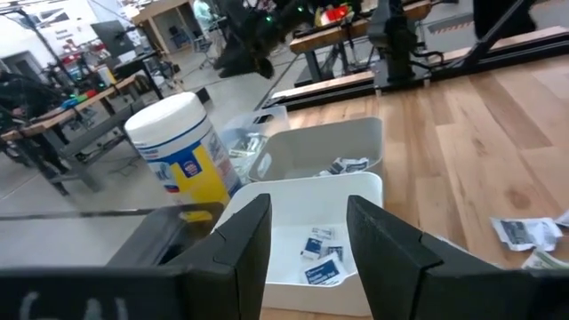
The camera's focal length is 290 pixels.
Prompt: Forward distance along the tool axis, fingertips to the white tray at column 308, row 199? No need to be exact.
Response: Estimated 25 cm.

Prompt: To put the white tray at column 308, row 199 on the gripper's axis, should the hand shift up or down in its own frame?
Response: It's down in the gripper's frame.

